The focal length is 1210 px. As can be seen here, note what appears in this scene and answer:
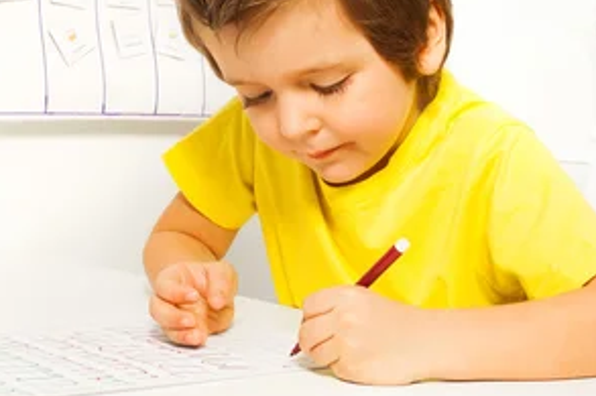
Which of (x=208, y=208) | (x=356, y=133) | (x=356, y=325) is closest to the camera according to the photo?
(x=356, y=325)

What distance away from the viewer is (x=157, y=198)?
157cm

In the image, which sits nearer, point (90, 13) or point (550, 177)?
point (550, 177)

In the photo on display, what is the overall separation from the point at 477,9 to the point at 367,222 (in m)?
0.77

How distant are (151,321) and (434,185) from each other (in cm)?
30

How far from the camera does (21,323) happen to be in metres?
1.02

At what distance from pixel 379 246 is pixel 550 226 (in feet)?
0.65

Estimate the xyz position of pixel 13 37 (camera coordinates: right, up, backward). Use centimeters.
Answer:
(-33, 19, -140)

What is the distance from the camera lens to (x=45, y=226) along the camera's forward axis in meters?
1.48

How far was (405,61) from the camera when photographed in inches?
42.8

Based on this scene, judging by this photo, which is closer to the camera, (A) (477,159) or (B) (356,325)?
(B) (356,325)

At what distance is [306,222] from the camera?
1.26 metres

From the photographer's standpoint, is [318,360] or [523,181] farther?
[523,181]

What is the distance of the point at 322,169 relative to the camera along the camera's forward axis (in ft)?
3.69

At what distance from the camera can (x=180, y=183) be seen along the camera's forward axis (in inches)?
52.4

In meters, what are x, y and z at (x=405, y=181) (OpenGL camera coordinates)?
(0.10, 0.02, -1.17)

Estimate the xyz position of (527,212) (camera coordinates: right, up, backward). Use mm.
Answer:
(203, -13, -1064)

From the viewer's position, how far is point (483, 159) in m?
1.13

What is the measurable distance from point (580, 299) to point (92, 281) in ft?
1.76

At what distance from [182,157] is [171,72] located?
9.3 inches

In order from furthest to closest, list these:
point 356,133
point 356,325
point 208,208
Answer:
point 208,208
point 356,133
point 356,325

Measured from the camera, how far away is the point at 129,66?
150 cm

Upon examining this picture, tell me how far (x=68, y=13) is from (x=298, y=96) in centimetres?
52
